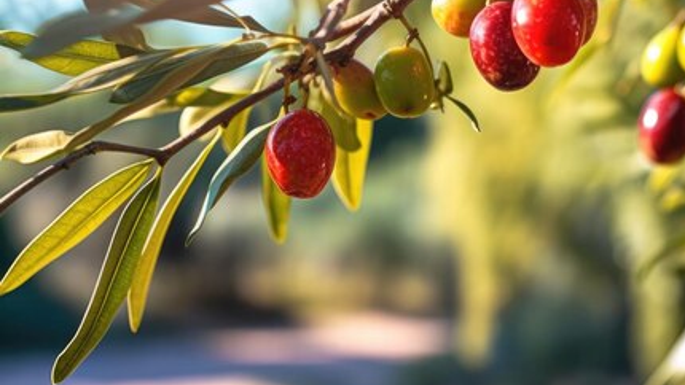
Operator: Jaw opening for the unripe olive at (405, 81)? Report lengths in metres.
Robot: 0.017 m
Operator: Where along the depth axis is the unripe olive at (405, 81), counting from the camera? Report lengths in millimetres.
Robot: 471 mm
